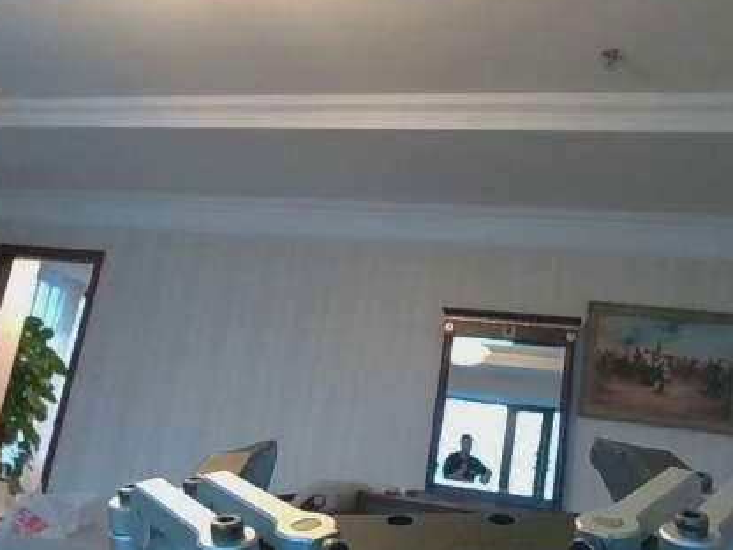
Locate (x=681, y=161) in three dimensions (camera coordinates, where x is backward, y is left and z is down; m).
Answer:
(-3.075, -1.418, -0.514)

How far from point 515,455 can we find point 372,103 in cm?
190.6

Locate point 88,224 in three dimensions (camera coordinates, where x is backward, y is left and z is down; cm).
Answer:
(-480.0, 187.8, -34.0)

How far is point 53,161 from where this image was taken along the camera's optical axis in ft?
14.322

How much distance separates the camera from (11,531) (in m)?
3.555

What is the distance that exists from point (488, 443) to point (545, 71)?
6.188ft

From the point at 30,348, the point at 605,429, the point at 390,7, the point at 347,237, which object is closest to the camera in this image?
the point at 390,7

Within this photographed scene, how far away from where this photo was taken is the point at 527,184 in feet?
11.693

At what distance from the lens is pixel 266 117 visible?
3.395 metres

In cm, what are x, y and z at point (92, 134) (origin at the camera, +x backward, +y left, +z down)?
(-386.6, 149.0, -76.3)

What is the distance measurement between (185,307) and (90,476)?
1.164 meters

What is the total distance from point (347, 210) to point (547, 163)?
1361mm

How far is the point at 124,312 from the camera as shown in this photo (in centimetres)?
451.9

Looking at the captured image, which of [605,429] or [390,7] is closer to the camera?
[390,7]

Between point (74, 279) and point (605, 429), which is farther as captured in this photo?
point (74, 279)

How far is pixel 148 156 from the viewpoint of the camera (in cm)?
401.6

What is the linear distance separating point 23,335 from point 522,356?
391.5 cm

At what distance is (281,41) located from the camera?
2.906m

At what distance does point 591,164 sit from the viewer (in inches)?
127.39

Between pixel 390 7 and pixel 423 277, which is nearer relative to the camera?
pixel 390 7

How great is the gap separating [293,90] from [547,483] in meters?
2.298

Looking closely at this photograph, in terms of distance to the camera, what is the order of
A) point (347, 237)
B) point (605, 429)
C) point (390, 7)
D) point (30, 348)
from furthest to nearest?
point (30, 348) → point (347, 237) → point (605, 429) → point (390, 7)

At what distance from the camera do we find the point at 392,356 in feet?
12.830
